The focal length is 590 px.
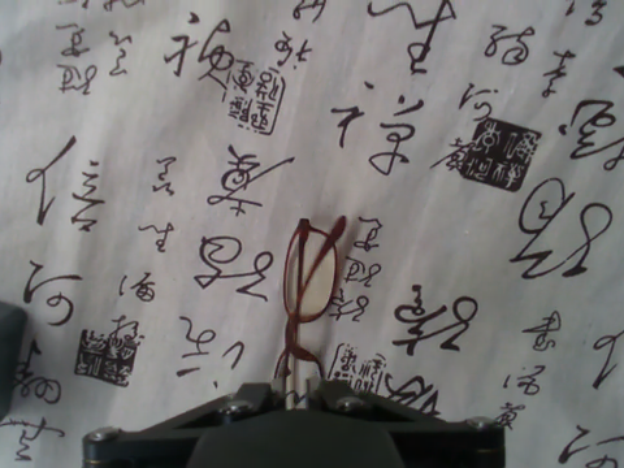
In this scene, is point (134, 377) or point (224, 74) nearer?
point (224, 74)

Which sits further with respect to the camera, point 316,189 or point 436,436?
point 316,189

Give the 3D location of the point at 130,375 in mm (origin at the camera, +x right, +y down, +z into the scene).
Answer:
(-99, 77, 322)

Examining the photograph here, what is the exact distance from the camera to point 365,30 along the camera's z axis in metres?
0.27

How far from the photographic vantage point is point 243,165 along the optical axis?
11.36 inches

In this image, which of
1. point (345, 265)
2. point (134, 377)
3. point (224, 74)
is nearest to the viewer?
point (224, 74)

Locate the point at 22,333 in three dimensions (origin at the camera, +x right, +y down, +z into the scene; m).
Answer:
(-0.157, 0.054, 0.319)

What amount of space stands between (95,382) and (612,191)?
0.929 ft

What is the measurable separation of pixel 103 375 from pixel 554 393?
0.24m

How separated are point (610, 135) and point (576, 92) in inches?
1.01

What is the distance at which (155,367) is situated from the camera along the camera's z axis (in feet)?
1.05

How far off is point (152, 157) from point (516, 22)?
181mm

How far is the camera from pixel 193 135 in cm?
28.6

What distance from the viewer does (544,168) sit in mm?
278

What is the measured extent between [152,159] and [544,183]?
18.9 centimetres

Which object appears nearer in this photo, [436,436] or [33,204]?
[436,436]

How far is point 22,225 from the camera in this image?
30.4cm

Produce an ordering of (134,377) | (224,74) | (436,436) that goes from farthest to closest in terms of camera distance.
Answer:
(134,377), (224,74), (436,436)

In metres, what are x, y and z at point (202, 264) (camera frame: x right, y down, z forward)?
(-0.057, 0.016, 0.304)

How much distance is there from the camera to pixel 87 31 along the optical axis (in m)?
0.27

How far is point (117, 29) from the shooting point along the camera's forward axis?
0.27 meters

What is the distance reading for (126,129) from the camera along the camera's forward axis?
28.6cm

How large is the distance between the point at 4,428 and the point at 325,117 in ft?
0.83
